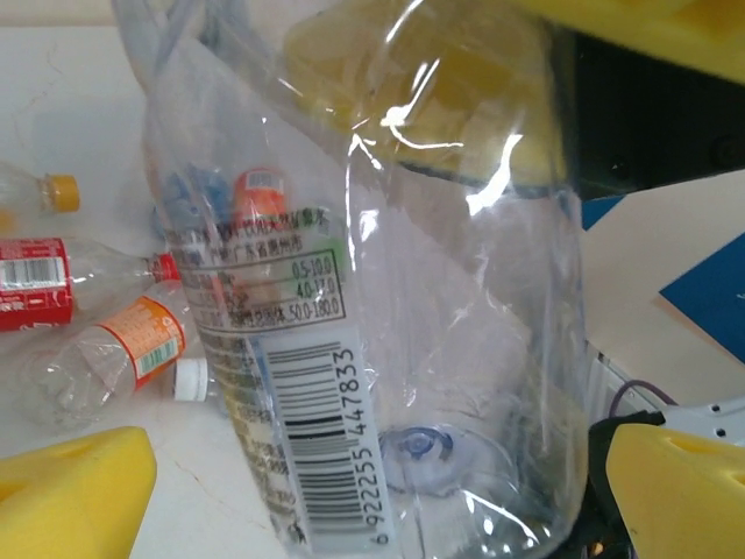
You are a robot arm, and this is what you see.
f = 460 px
### If paint floods the photo upward from the bottom, does the white cap at 192,373 stay clear of it longer than the white label at 35,273?
no

### Filling the blank in 'the white label at 35,273 is to the ___ of the white cap at 192,373', which word makes it true, left or right?
left

### If the white cap at 192,373 slid sideways at a constant speed, which way, right or left, would get it out of the photo sooner?
left

### Would a small rightward step of the gripper, as seen by the wrist camera, shrink its side-to-side gap to the white label at 35,273?
no

